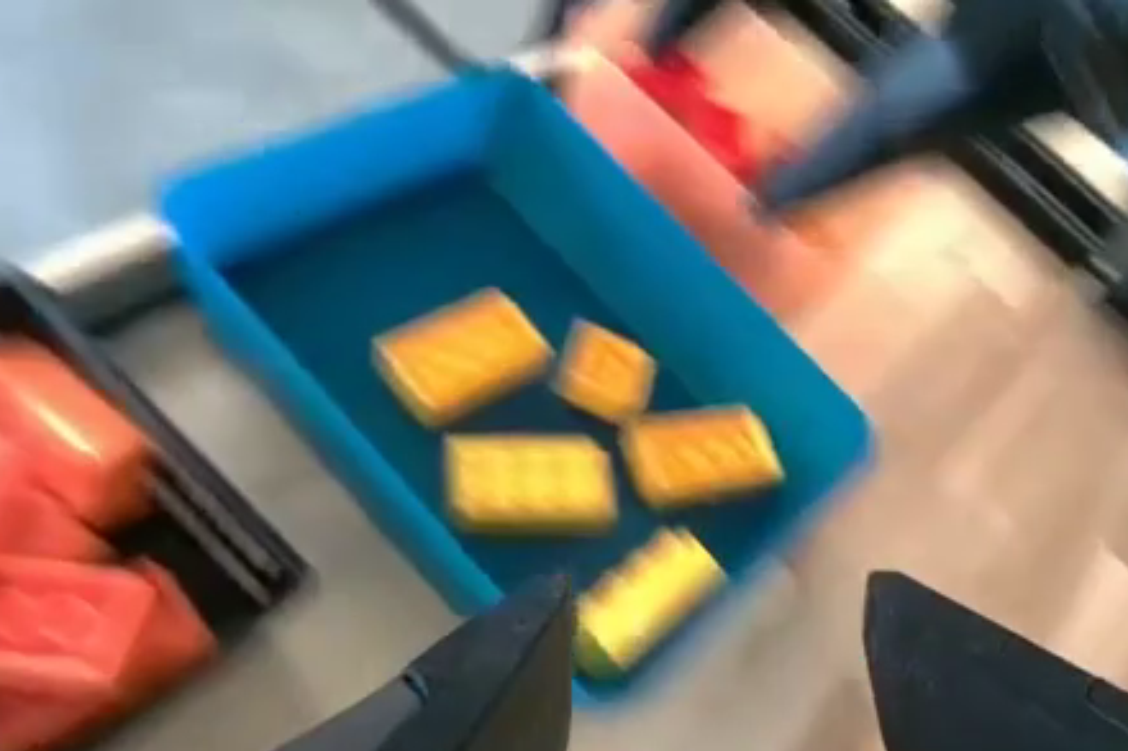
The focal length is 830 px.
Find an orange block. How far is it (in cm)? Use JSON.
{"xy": [34, 401], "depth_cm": 27.1}
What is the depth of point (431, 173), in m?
0.411
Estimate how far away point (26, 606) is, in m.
0.243
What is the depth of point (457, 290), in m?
0.402
